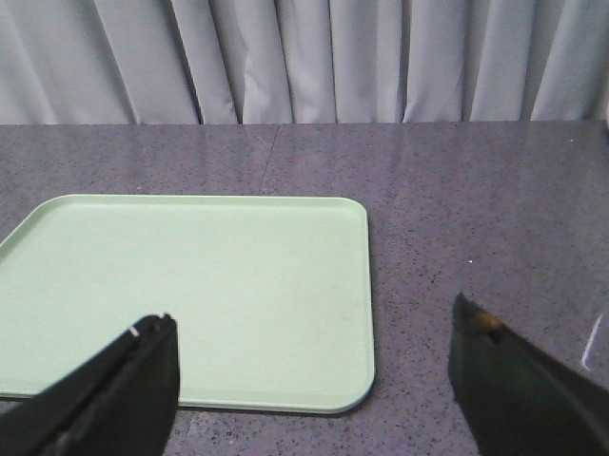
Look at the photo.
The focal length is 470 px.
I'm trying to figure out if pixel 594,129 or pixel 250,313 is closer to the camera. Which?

pixel 250,313

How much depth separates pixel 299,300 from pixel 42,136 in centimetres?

32.1 cm

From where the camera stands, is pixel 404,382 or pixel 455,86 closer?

pixel 404,382

